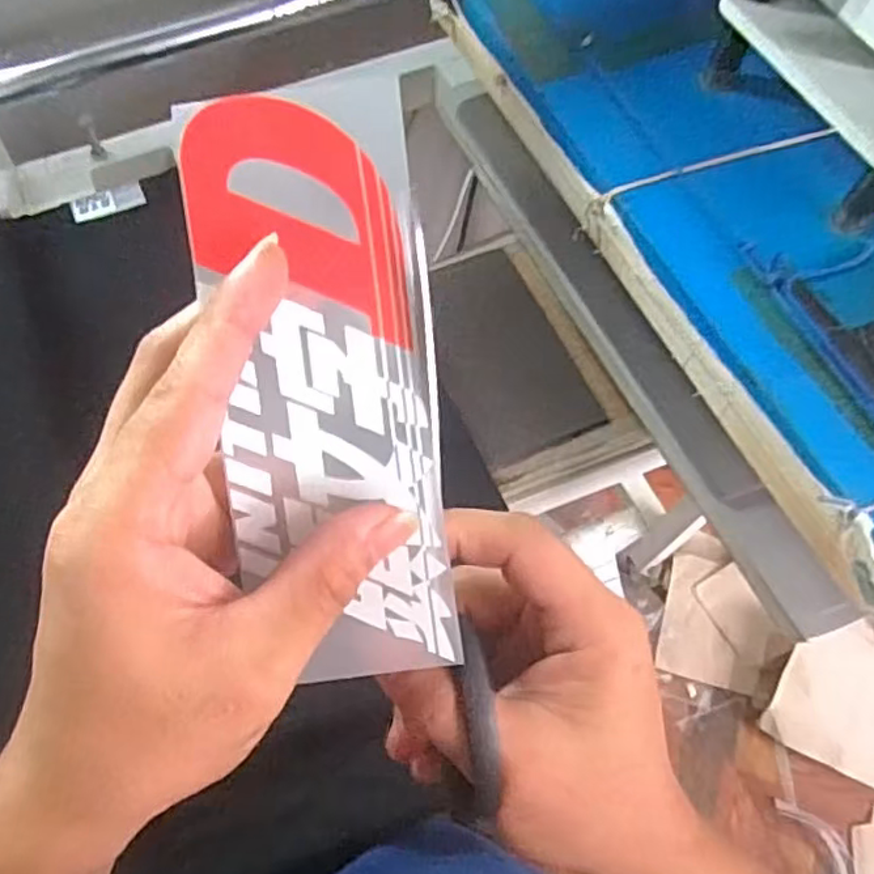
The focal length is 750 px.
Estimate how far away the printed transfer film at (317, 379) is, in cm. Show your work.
Endpoints: (282, 96), (374, 677)
True size ≈ 16.2 cm
Size in pixels = √((374 − 282)² + (677 − 96)²) = 588 px
Depth = focal length × true size / size in pixels = 750 × 16.2 / 588 = 20.7 cm
